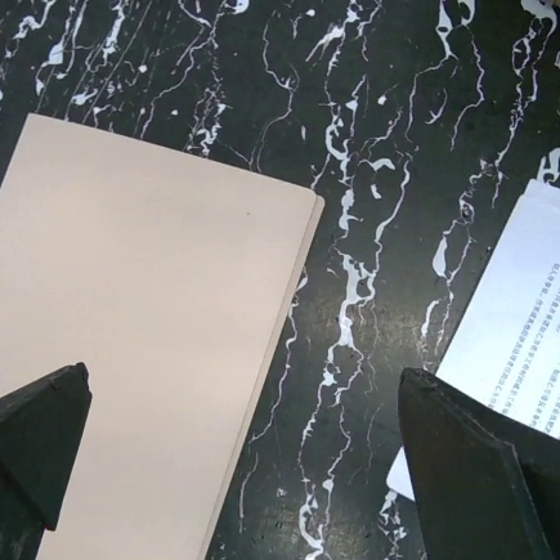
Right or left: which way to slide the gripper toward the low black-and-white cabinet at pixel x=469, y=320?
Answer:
not in this picture
